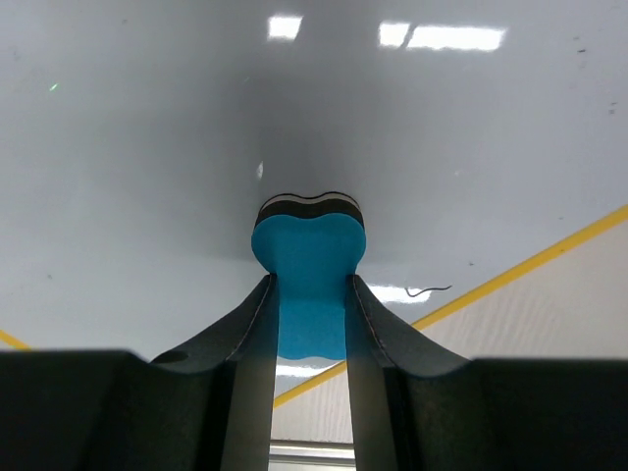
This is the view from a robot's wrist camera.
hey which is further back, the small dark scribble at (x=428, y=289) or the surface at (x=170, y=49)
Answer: small dark scribble at (x=428, y=289)
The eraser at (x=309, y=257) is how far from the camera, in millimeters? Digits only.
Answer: 137
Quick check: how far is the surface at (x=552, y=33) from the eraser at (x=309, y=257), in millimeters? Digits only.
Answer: 104
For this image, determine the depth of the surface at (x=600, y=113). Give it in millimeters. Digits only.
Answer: 127
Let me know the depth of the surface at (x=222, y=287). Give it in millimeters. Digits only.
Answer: 170
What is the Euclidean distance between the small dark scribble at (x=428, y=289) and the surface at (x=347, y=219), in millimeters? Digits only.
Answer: 62
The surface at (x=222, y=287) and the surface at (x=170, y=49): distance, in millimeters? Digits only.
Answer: 95
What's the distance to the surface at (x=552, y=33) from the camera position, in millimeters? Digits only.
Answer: 115
